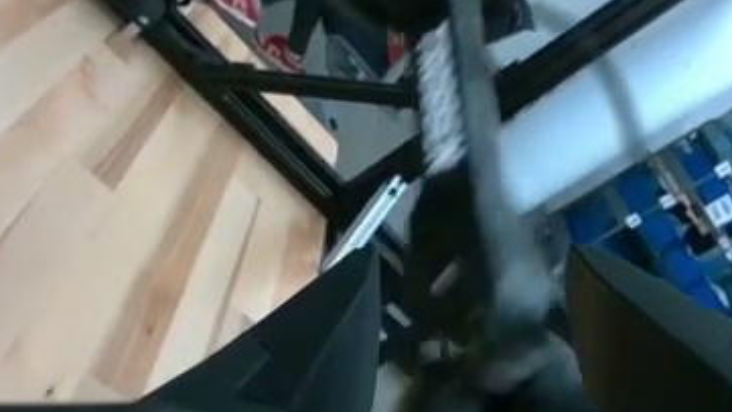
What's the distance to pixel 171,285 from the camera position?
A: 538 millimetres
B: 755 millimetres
A: 538 millimetres
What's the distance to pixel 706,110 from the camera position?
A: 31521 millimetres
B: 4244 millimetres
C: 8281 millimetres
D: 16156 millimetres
B: 4244 millimetres
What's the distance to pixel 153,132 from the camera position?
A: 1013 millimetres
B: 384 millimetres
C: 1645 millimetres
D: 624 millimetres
D: 624 millimetres
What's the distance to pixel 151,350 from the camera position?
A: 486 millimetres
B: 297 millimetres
A: 486 millimetres
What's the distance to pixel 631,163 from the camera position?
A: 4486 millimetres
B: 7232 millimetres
A: 4486 millimetres
